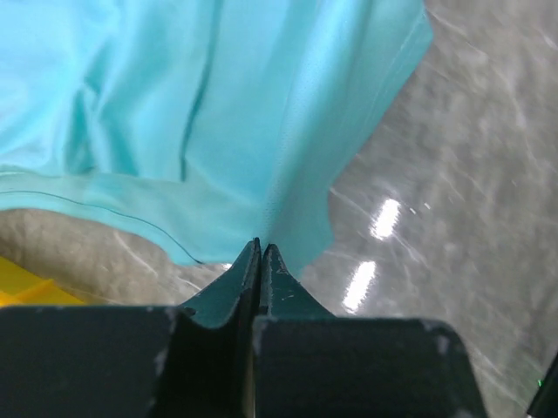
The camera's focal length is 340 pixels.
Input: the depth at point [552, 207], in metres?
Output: The depth is 0.236m.
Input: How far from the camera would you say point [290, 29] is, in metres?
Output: 0.231m, roughly.
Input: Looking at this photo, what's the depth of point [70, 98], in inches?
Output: Somewhere near 9.1in.
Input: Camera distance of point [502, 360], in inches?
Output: That's 10.0in.
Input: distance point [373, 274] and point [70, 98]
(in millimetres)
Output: That's roughly 249mm.
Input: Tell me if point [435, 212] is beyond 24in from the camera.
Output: No
